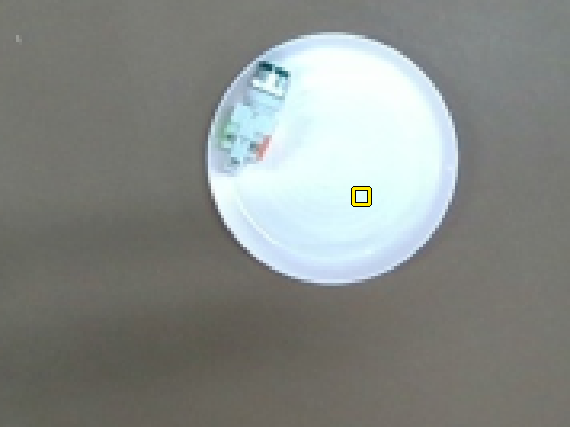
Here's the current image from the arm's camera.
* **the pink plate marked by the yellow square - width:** 18.5 centimeters
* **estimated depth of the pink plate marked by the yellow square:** 59.7 centimeters
